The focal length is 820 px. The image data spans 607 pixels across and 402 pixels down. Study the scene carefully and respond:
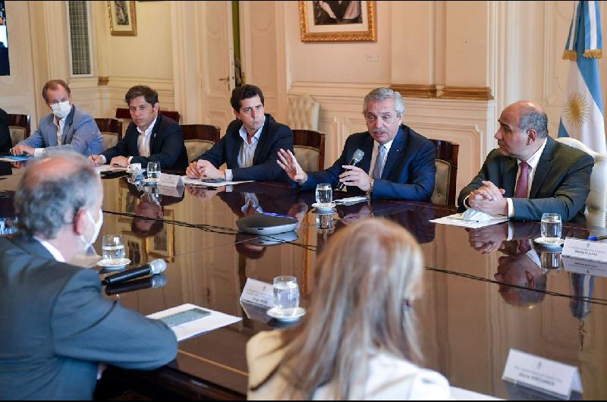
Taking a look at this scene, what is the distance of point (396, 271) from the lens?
1.42m

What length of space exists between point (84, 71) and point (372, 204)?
696cm

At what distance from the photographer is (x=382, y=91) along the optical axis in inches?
167

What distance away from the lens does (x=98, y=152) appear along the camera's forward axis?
634 cm

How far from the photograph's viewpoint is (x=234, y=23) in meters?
8.91

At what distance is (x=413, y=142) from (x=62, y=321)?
2.72 metres

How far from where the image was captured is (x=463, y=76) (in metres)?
6.80

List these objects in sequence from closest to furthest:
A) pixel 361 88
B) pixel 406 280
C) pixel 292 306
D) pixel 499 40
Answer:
1. pixel 406 280
2. pixel 292 306
3. pixel 499 40
4. pixel 361 88

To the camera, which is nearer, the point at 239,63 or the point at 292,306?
the point at 292,306

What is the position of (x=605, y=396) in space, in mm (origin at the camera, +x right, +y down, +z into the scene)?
(622, 402, 1684)

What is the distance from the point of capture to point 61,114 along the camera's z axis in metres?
6.41

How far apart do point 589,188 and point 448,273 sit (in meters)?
1.31

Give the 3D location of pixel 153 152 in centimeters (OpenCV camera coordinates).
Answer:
(-104, -34, 570)

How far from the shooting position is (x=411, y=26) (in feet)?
23.5

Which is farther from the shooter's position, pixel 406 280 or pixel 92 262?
pixel 92 262

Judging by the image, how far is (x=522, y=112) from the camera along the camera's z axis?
3641mm

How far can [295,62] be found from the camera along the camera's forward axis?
8.29 m

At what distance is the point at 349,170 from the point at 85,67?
22.1 feet

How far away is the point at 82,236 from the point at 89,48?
27.7 feet

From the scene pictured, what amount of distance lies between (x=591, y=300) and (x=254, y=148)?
125 inches

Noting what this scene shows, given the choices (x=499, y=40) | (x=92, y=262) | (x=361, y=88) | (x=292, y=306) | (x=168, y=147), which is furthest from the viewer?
(x=361, y=88)

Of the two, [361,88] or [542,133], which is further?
[361,88]

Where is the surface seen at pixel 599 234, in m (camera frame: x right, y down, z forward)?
(1.13, 0.13, 3.12)
